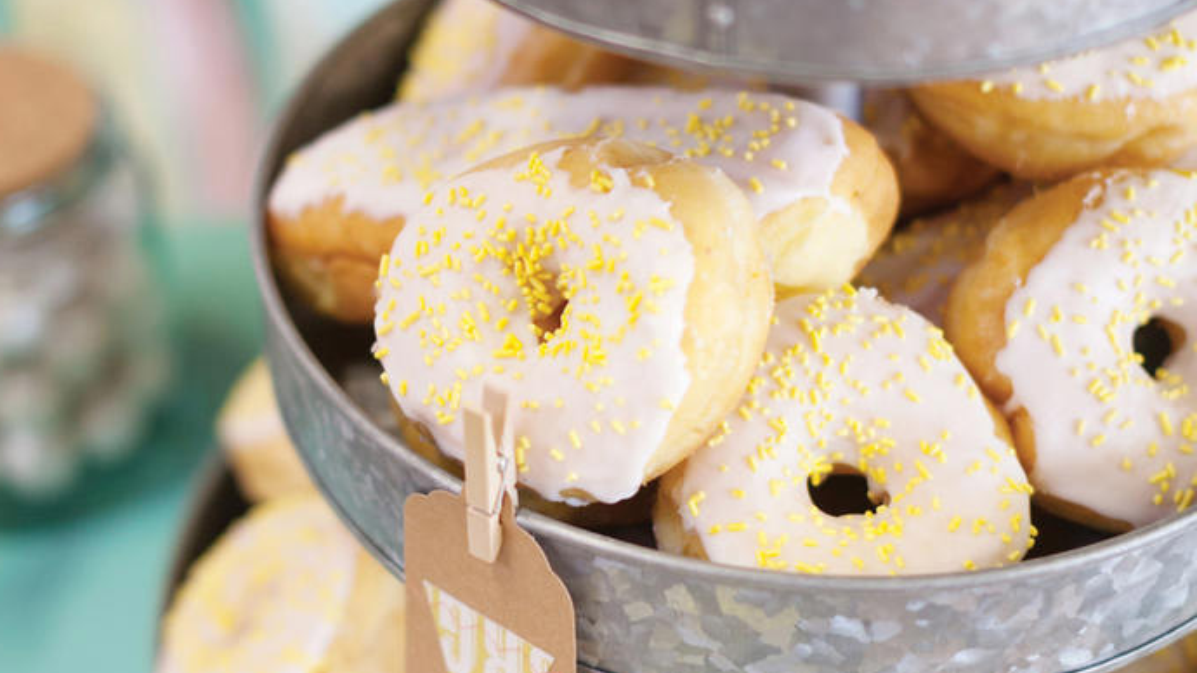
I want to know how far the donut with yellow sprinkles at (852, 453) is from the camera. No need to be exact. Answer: 63 centimeters or so.
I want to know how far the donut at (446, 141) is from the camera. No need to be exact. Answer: 70 centimeters or so.
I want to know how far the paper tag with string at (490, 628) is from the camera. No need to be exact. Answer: 62 centimeters or so.
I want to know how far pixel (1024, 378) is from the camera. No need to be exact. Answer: 63 centimeters or so.
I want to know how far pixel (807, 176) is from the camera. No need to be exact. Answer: 64 centimeters or so.
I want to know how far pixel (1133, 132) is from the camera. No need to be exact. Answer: 65 centimeters or so.
